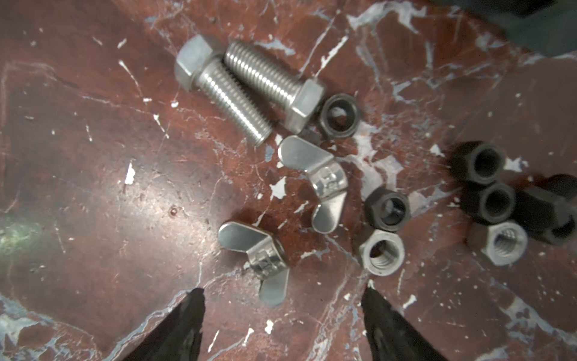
Operator: Please say whether the loose wing nut at 259,256 lies to the right of the robot's hand. Reply YES or NO.
Robot: NO.
